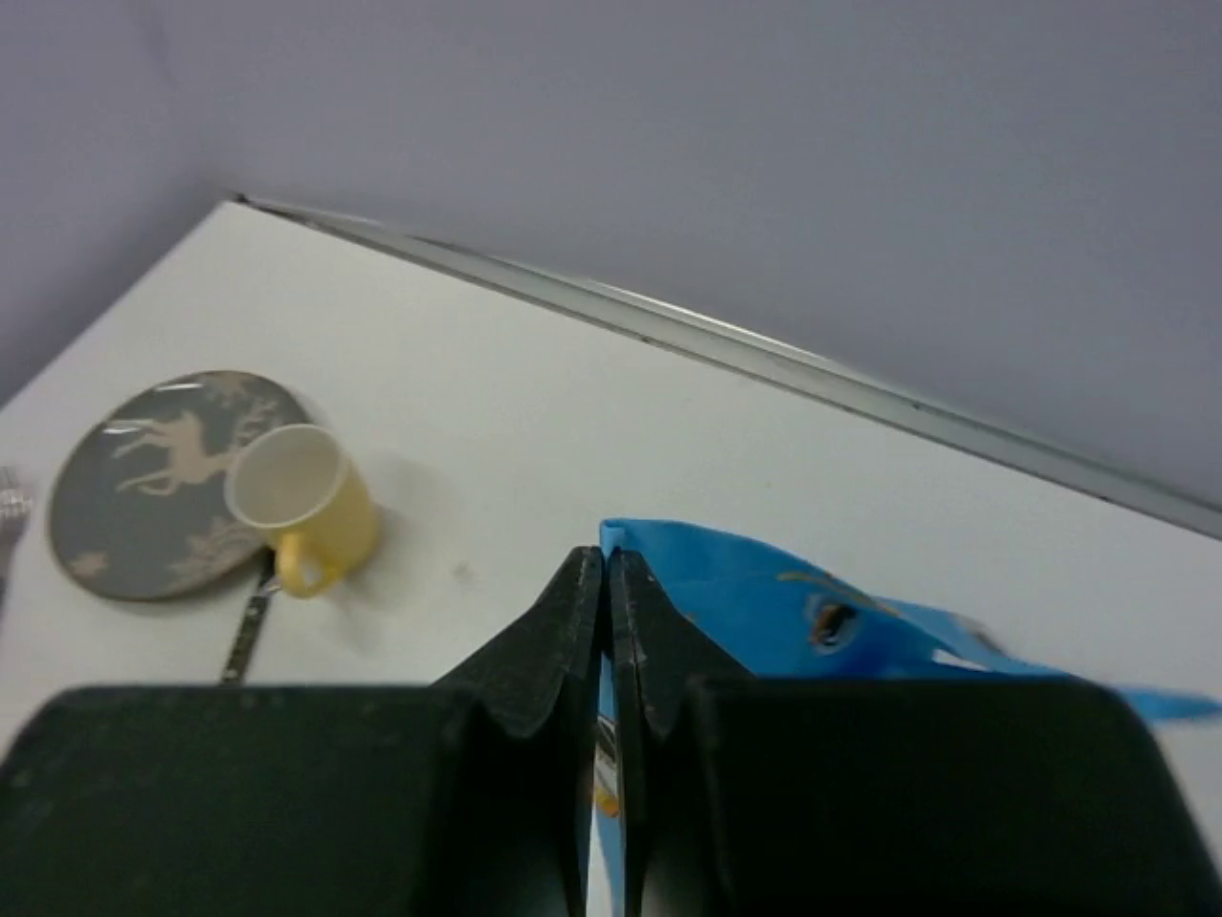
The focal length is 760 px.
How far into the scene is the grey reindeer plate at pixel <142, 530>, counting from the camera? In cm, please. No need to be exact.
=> 59
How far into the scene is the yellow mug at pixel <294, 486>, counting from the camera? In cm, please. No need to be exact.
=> 53
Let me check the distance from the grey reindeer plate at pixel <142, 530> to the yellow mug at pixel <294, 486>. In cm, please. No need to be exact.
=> 16
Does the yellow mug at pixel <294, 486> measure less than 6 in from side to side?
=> Yes.
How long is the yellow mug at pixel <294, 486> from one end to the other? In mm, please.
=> 111
